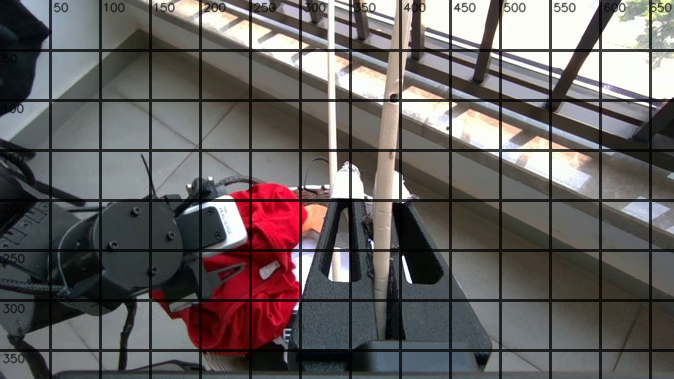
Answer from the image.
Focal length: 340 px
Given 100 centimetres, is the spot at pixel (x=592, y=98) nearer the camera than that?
yes
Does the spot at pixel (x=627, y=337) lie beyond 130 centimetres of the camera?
no
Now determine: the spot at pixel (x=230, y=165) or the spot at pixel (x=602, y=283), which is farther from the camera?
spot at pixel (x=230, y=165)
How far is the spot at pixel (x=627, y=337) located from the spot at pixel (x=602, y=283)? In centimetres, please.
10.1
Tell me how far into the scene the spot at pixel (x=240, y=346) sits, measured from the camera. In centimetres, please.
43.4
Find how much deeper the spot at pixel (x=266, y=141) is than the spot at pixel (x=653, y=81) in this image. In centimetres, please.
55.4
